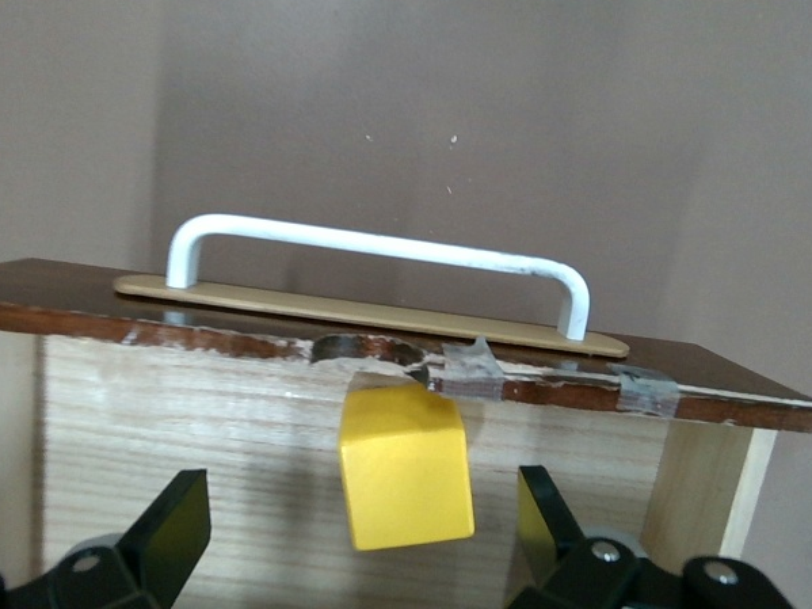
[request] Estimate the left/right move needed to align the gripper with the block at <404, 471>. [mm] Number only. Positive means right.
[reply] 13
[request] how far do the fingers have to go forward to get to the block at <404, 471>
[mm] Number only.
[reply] 32
